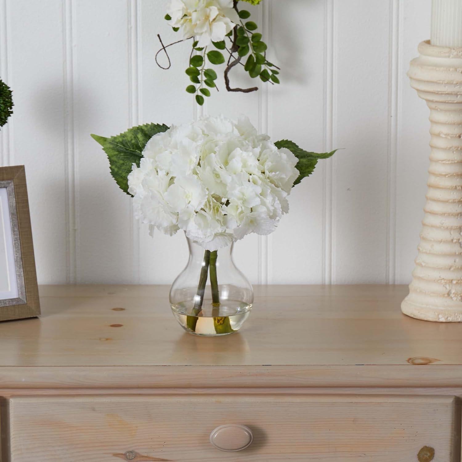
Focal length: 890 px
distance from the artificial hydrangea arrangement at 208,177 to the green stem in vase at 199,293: 15.4 centimetres
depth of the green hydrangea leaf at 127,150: 97.4 centimetres
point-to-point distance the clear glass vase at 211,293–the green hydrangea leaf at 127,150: 18.3 centimetres
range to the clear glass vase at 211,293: 99.0 centimetres
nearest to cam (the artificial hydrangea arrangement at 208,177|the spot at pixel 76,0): The artificial hydrangea arrangement at 208,177
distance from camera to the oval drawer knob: 90.9 centimetres
